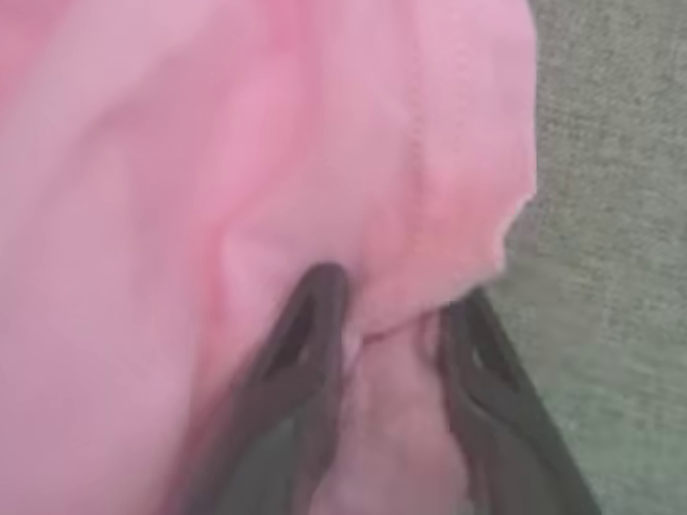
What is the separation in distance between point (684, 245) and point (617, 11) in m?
0.039

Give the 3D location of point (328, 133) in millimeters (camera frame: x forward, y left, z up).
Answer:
(92, 2, 17)

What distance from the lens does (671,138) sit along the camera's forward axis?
0.100 m

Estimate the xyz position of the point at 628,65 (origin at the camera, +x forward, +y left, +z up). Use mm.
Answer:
(102, -45, 30)

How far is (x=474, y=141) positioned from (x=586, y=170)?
20 mm

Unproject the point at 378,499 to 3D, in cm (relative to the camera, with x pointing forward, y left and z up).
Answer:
(8.8, -0.5, -3.1)

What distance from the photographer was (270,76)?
9.7 cm

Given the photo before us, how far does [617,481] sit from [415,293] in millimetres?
38

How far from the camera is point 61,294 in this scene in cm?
8.8

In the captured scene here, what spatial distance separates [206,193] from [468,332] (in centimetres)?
4.1

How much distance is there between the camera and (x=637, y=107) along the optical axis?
0.331 feet

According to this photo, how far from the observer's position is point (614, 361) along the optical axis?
9.5 centimetres

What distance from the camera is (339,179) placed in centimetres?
9.2

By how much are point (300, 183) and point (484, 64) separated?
0.031 metres

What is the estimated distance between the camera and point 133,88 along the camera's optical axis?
0.300 feet

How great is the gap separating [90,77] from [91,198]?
0.016 metres

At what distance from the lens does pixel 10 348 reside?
3.43 inches

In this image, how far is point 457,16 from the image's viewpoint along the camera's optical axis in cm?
9.2
